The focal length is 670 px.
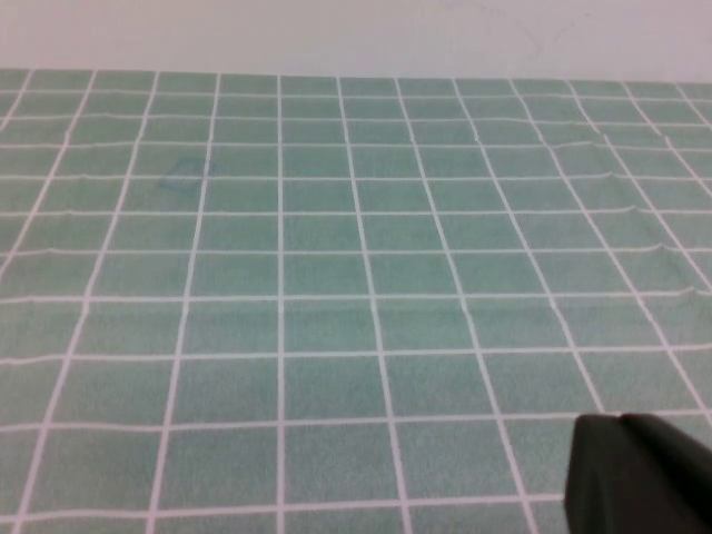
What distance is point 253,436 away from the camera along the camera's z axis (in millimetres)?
288

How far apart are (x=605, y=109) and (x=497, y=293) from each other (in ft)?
0.87

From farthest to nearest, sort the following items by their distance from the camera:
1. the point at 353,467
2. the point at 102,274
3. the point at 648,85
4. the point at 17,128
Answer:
1. the point at 648,85
2. the point at 17,128
3. the point at 102,274
4. the point at 353,467

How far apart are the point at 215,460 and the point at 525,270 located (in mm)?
208

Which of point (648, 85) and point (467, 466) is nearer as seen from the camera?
point (467, 466)

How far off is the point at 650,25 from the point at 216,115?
0.37m

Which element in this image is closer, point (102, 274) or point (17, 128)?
point (102, 274)

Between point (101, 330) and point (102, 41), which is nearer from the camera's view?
point (101, 330)

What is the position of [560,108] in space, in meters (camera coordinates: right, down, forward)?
(0.172, -0.135, 0.548)

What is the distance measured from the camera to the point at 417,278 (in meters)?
0.38

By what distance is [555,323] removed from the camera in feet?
1.17

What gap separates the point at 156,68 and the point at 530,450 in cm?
42.2

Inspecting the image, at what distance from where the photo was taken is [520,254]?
400mm

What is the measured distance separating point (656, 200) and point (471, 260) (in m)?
0.16

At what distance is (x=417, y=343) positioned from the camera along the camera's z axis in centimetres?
33.8

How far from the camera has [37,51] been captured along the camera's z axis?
1.736 ft

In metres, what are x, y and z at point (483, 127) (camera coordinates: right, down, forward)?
(0.104, -0.113, 0.516)

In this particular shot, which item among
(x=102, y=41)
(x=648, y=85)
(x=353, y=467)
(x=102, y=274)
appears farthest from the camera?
(x=648, y=85)

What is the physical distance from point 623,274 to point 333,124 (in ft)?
0.77

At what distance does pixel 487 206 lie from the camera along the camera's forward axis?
0.44m

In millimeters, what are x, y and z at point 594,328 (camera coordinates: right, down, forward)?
(130, 28, 355)

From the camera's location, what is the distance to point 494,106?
1.782 feet

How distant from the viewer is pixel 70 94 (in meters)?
0.51
